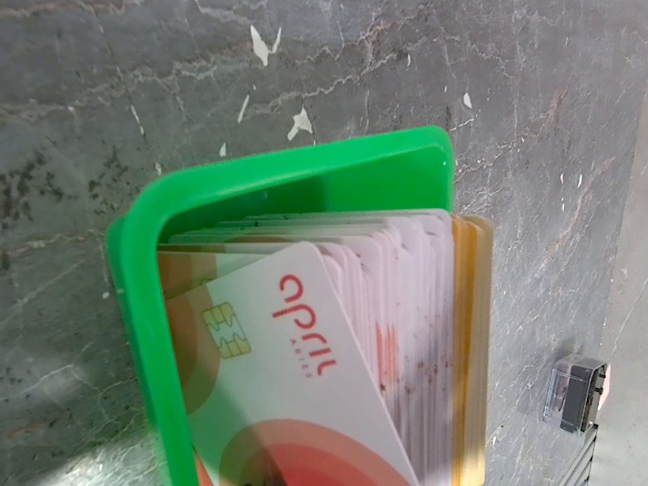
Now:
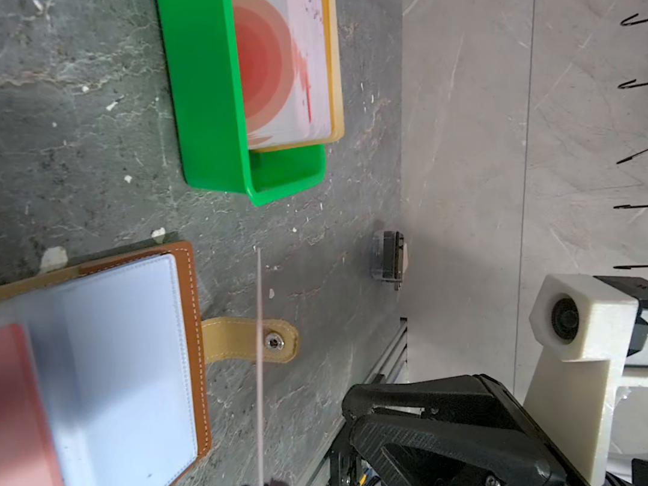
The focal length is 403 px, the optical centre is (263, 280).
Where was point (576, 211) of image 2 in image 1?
out of view
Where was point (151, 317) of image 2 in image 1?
out of view
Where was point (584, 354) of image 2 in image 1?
out of view
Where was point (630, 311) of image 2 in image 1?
moved
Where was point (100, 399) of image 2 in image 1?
out of view
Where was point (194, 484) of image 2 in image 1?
out of view
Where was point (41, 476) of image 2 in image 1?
out of view
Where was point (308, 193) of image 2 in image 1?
hidden
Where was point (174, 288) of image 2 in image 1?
out of view
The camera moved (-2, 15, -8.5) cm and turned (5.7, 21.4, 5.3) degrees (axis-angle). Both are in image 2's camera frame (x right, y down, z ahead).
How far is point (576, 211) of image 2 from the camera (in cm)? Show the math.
Same point in image 1: out of view, so can't triangulate
Depth ≈ 60.1 cm
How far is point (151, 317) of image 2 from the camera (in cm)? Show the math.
Same point in image 1: out of view, so can't triangulate
Depth ≈ 16.6 cm
